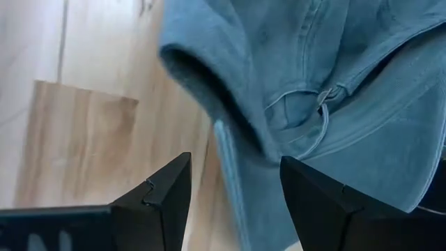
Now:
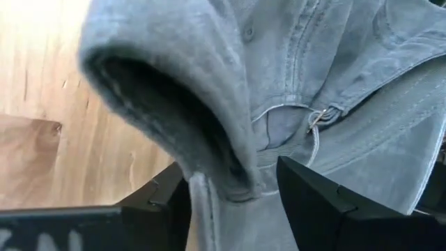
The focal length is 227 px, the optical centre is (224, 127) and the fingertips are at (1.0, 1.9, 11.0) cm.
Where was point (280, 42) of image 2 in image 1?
[290, 39]
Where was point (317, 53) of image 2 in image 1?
[322, 46]
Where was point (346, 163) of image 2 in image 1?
[360, 137]
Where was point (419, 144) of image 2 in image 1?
[428, 112]
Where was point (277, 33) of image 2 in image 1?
[287, 32]
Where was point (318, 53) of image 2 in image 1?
[323, 46]
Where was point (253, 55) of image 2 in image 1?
[268, 51]
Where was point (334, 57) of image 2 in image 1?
[339, 49]
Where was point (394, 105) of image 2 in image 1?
[399, 80]
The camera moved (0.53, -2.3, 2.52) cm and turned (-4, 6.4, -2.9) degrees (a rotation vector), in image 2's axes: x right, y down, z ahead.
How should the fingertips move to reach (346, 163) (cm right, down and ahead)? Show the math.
In image 1: (360, 137)
Lens distortion: small
With the camera's turn undone = (360, 137) rotated by (4, -6.4, 2.9) degrees = (327, 127)
Parallax in y = 127 − 163 = -36 px
Pixels from centre = 127 − 127 = 0 px
Depth = (focal length × move down − pixels from centre × move ahead) ÷ parallax = (227 × (-2.3) − 0 × 2.52) ÷ (-36) = (-522.1 − 0) ÷ (-36) = -522.1 ÷ (-36) = 14.5 cm
Right of the camera = (x − centre x) × depth ÷ focal length = (346 − 224) × 14.5 ÷ 227 = 7.8 cm
Down from the camera = (y − centre y) × depth ÷ focal length = (163 − 127) × 14.5 ÷ 227 = 2.3 cm
From the fingertips = (right, down, depth) − fingertips = (7.8, 2.3, 14.5) − (1.0, 1.9, 11.0) = (6.8, 0.4, 3.5) cm
Would the fingertips close on that exact spot? no
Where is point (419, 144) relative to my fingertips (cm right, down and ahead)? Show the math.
In image 1: (428, 112)
Lens distortion: small
With the camera's turn undone = (428, 112) rotated by (4, -6.4, 2.9) degrees = (388, 107)
Parallax in y = 107 − 144 = -37 px
Pixels from centre = 107 − 127 = -20 px
Depth = (focal length × move down − pixels from centre × move ahead) ÷ parallax = (227 × (-2.3) − (-20) × 2.52) ÷ (-37) = (-522.1 − (-50.4)) ÷ (-37) = -471.7 ÷ (-37) = 12.7 cm
Right of the camera ≈ 11.1 cm
Down from the camera ≈ 1.0 cm
From the fingertips = (right, down, depth) − fingertips = (11.1, 1.0, 12.7) − (1.0, 1.9, 11.0) = (10.1, -0.9, 1.7) cm
Would the fingertips close on that exact spot? no
